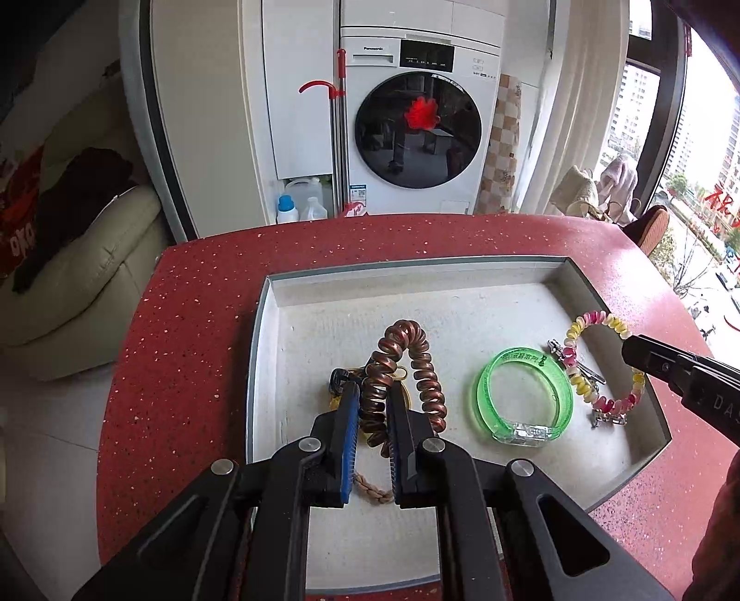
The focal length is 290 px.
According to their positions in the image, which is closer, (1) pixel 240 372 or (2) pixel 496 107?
(1) pixel 240 372

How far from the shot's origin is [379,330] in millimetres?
220

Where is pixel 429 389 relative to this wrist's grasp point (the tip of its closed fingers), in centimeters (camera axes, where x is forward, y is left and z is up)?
(-0.4, -2.6, 0.1)

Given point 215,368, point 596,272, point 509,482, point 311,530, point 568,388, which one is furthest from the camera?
point 596,272

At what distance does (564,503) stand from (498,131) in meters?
1.337

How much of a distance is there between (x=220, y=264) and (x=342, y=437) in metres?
0.269

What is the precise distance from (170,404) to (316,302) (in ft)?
0.494

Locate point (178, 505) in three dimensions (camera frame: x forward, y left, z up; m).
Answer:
(0.046, 0.048, -0.046)

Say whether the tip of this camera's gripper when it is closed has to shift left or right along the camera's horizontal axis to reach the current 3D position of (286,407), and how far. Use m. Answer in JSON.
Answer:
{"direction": "left", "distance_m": 0.057}

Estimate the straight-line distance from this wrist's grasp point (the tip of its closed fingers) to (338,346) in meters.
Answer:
0.084

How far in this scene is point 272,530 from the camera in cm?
4.5

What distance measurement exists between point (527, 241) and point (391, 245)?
7.05 inches

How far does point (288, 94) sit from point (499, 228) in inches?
36.18

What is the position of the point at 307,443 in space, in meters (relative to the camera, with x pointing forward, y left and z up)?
(0.078, 0.019, -0.038)

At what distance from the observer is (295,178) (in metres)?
1.038

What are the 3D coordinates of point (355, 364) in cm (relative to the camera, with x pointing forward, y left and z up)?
(20.0, 1.2, -3.4)

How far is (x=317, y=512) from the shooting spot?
0.443 ft

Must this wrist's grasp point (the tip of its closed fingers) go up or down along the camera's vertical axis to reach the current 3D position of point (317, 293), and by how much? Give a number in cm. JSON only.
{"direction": "up", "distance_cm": 5.3}

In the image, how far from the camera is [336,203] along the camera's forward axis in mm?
995

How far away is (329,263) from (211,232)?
0.764m

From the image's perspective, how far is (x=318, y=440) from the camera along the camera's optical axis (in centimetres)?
8.0

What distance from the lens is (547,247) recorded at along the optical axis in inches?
12.24

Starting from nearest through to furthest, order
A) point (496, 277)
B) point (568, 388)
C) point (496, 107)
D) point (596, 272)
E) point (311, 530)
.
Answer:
point (311, 530), point (568, 388), point (496, 277), point (596, 272), point (496, 107)

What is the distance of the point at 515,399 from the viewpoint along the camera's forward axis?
18.1 centimetres

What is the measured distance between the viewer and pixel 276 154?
930 mm

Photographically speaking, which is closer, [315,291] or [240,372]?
[240,372]

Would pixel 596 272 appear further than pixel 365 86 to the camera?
No
